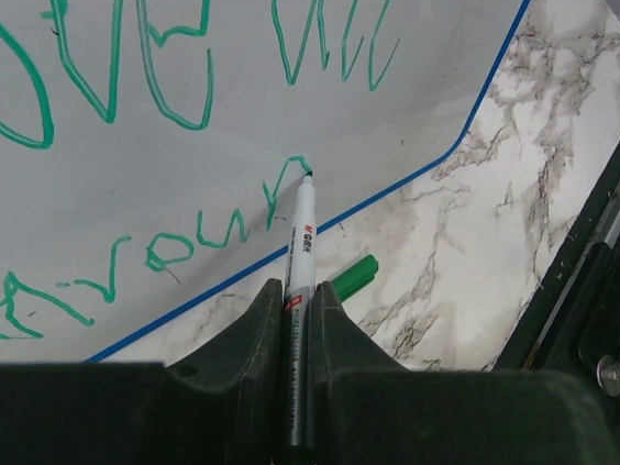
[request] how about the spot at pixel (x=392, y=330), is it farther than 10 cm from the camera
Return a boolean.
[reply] true
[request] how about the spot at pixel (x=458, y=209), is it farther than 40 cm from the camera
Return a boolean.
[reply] false
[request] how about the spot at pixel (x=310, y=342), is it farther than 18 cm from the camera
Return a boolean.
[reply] false
